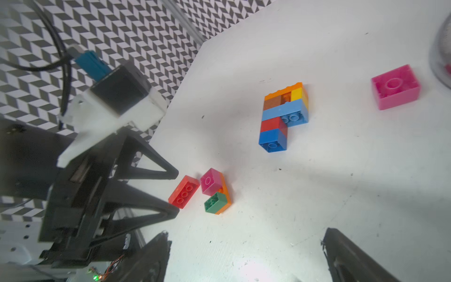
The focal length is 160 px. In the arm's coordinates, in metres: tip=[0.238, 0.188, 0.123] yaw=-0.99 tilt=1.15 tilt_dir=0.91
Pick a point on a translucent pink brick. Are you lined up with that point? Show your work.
Translucent pink brick: at (397, 86)
Where the gripper would land if it went straight down: (301, 248)
Gap right in the picture ≈ 0.131 m
Gap up in the picture ≈ 0.133 m
Picture right, in the arm's axes = (cos(yaw), sin(yaw)) = (cos(-0.99), sin(-0.99)) = (0.549, -0.836)
Picture up, in the arm's axes = (-sin(yaw), cos(yaw)) = (0.836, 0.549)
Move = gap right * picture right + gap up * picture up = 0.131 * (0.549, -0.836) + 0.133 * (0.836, 0.549) = (0.183, -0.036) m
Goal = tip + move = (0.238, 0.188) + (0.183, -0.036) = (0.421, 0.152) m
Length of the move = sqrt(0.183^2 + (-0.036)^2) = 0.187 m
Lined up (within 0.02 m)? 0.187 >= 0.02, so no
